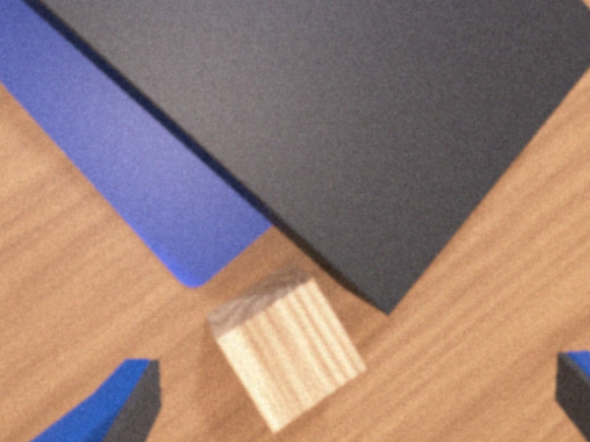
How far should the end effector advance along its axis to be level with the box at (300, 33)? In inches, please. Approximately 3.5 in.
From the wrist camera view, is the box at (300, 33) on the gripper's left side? Yes.
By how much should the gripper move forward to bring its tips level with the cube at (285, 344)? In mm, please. 89 mm ahead.
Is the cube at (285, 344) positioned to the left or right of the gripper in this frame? Looks like left.
